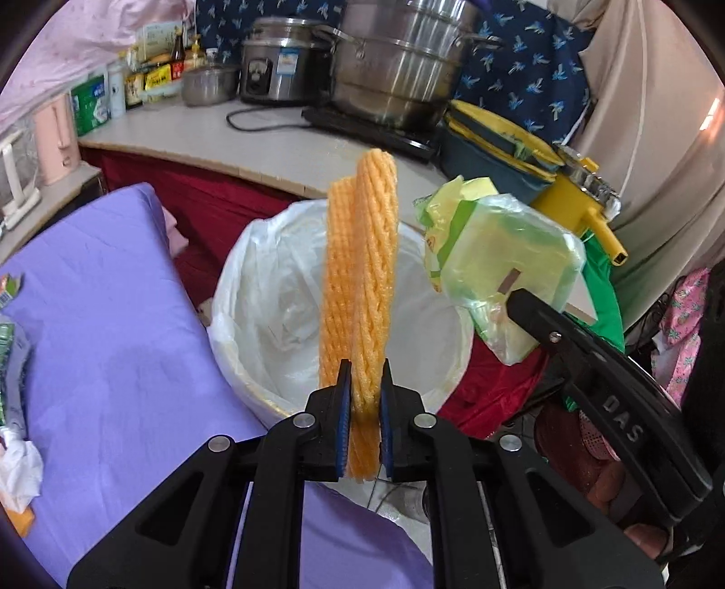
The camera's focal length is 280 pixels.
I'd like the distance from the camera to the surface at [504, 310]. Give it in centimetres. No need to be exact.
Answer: 14 cm
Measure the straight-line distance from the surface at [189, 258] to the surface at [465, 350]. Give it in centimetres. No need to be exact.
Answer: 77 cm
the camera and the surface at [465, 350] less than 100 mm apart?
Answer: no
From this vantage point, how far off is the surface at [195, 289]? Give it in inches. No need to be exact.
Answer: 29 in
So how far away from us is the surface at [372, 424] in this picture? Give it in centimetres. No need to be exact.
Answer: 10 cm
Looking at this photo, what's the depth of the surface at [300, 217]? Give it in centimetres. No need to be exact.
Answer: 29 cm
